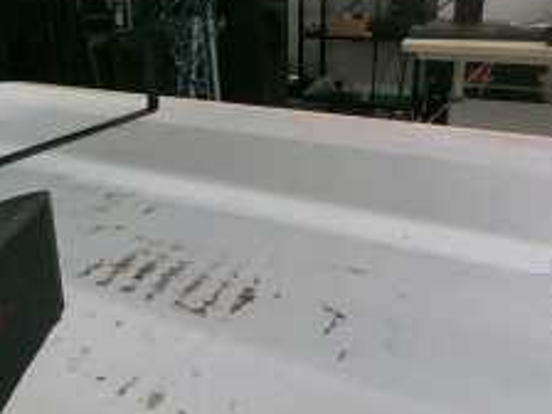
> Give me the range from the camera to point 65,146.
~375 millimeters
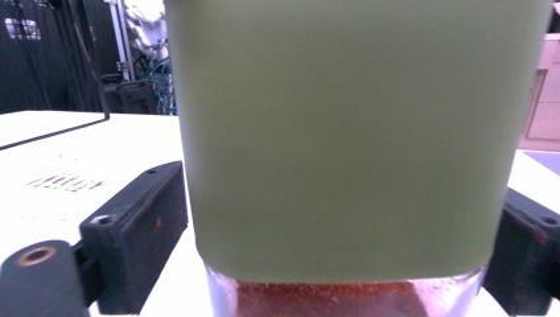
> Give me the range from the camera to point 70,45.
~1224 millimeters
